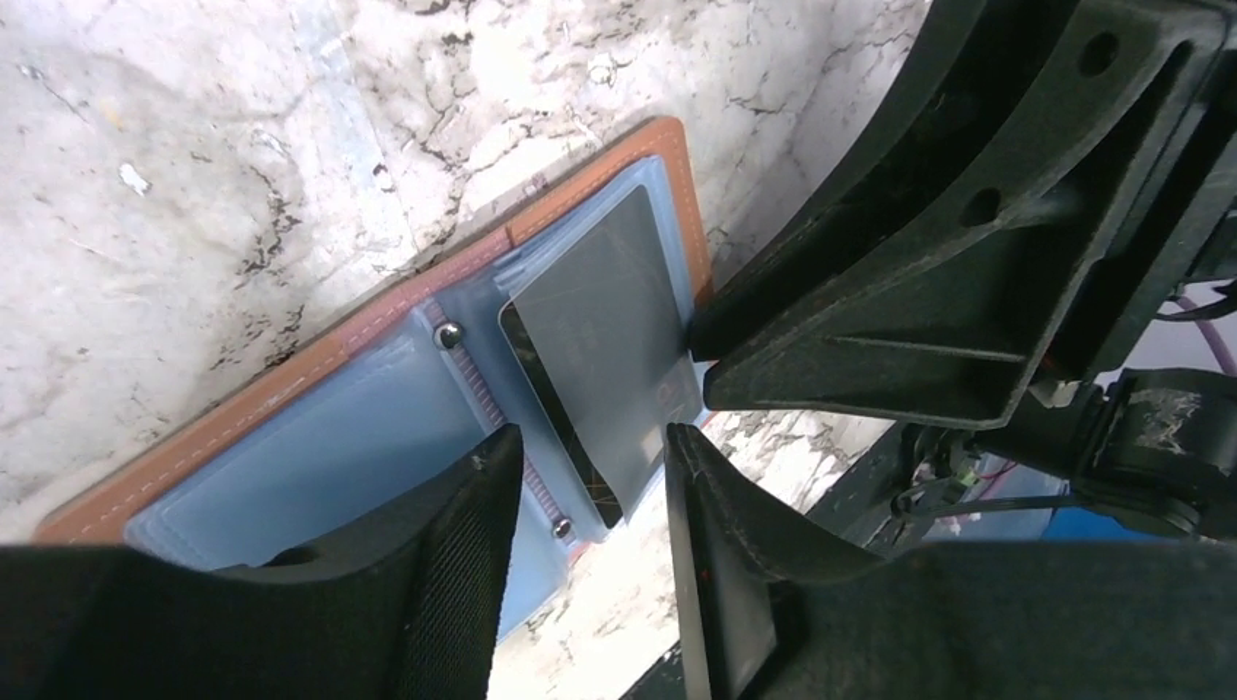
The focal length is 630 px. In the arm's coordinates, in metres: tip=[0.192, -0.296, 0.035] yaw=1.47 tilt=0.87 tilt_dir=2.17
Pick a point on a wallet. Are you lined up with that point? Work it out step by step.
Wallet: at (525, 336)
Spot straight below the gripper: (544, 409)
Error right in the image ≈ -0.004 m
Error up in the image ≈ 0.021 m
Image right, in the arm's axes = (cos(yaw), sin(yaw)) = (cos(1.47), sin(1.47)) = (0.101, 0.995)
Image up, in the arm's axes = (-sin(yaw), cos(yaw)) = (-0.995, 0.101)
Move = error right × image right + error up × image up = -0.004 × (0.101, 0.995) + 0.021 × (-0.995, 0.101) = (-0.021, -0.002) m
New position = tip + move = (0.192, -0.296) + (-0.021, -0.002) = (0.171, -0.298) m
Distance to move = √((-0.021)² + (-0.002)²) = 0.021 m
Lined up (within 0.02 m)? 0.021 ≥ 0.02, so no
